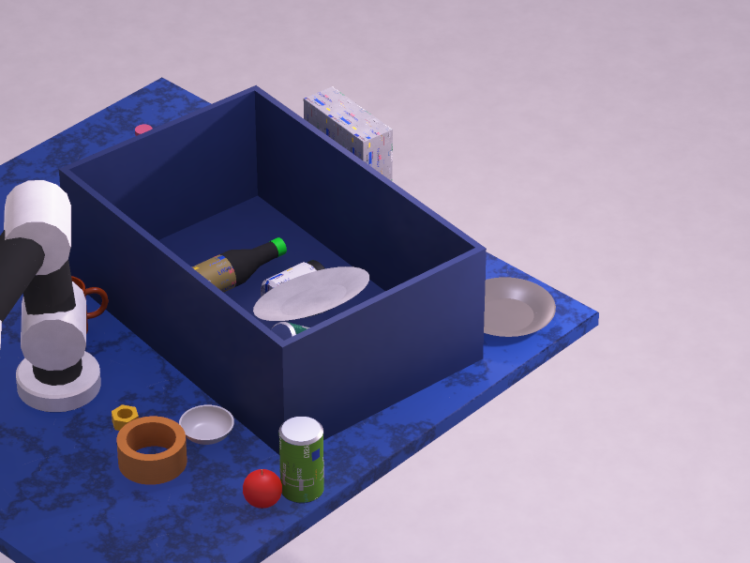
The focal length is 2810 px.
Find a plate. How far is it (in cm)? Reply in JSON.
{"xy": [311, 294], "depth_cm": 450.3}
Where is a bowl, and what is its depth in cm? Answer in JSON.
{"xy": [206, 424], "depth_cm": 437.9}
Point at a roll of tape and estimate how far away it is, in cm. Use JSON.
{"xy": [152, 464], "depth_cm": 424.6}
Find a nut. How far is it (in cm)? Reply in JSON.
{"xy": [123, 416], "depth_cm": 439.3}
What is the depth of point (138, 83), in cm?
673.0
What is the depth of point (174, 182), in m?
4.729
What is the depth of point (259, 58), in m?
6.821
